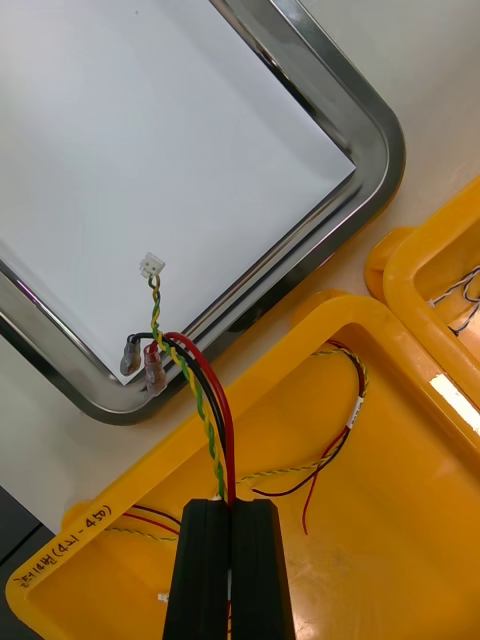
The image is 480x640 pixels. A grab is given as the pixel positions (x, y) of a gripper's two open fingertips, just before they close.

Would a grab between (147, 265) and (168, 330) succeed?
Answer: Yes

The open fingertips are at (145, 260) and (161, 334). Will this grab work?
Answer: Yes

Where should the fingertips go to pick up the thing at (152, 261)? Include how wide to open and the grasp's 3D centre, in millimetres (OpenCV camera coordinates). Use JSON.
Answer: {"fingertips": [[129, 296], [195, 282]], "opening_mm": 44, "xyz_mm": [-44, -19, 250]}

